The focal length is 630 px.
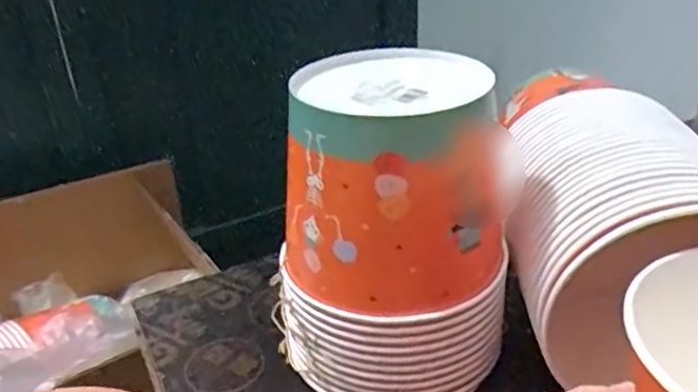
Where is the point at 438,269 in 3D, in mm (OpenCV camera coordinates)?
(56, 47, 403)

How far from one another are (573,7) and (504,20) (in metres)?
0.088

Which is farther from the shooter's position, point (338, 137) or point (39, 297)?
point (39, 297)

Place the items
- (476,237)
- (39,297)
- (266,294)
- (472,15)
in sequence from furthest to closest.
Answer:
(39,297) → (472,15) → (266,294) → (476,237)

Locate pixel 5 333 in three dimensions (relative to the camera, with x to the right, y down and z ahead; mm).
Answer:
(-489, 196, 880)

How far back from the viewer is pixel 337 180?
1.259 feet

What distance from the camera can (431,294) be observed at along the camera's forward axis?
0.409 metres

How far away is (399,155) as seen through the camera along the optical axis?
1.215 ft

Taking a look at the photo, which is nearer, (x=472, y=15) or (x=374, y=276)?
(x=374, y=276)

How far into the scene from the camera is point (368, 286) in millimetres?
406

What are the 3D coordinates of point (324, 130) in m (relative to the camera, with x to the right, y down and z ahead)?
(-0.015, -0.040, 0.385)

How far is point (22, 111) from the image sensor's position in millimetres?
479

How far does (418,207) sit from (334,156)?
59 millimetres

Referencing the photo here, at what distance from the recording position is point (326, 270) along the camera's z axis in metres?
0.420

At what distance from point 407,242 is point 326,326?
95 millimetres

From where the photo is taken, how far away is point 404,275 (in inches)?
15.67

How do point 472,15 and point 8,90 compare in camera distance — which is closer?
point 8,90

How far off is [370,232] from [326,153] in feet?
0.184

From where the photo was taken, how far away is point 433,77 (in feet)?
1.395

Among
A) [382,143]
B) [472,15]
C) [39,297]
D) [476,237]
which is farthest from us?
[39,297]

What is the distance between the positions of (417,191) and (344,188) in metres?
0.043

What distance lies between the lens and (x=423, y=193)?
0.381 metres

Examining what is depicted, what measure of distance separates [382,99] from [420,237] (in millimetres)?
95
